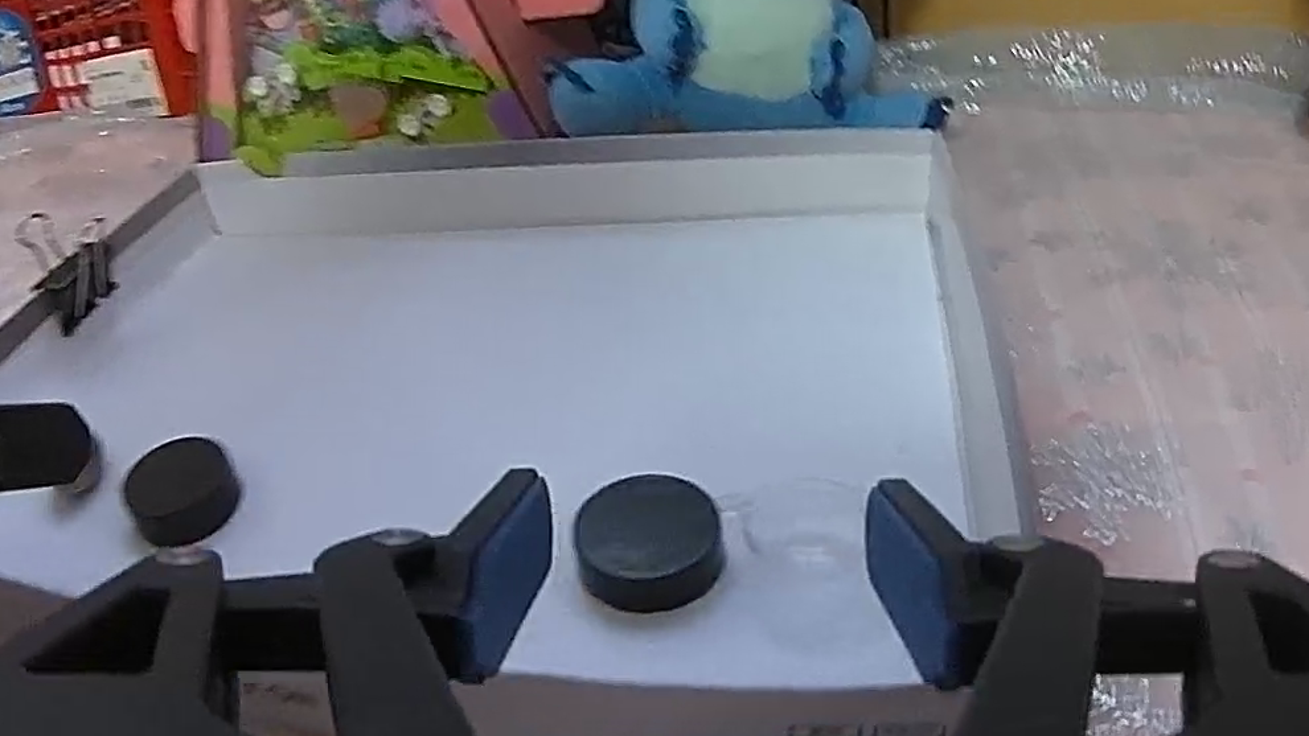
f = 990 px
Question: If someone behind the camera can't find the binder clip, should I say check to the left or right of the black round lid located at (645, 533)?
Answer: left

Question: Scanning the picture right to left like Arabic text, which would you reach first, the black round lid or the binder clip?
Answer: the black round lid

